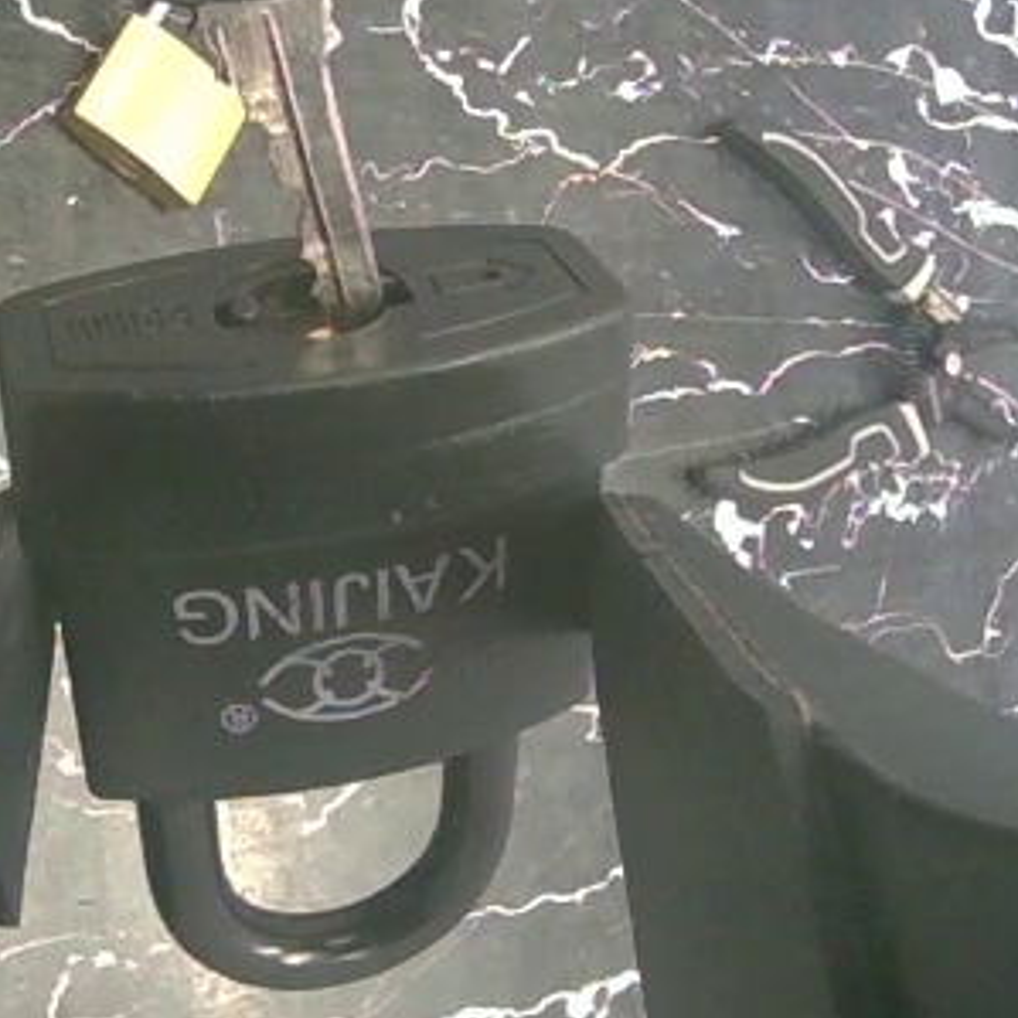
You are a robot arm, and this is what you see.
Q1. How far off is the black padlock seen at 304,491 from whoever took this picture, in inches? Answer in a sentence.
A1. The black padlock seen at 304,491 has a depth from the camera of 4.9 in.

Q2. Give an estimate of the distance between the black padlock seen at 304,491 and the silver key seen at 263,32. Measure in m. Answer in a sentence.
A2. distance from the black padlock seen at 304,491 to the silver key seen at 263,32 is roughly 0.038 m

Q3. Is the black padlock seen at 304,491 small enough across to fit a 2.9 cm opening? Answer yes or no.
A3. no

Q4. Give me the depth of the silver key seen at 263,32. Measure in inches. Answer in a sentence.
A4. The camera sees the silver key seen at 263,32 at a depth of 4.6 in.

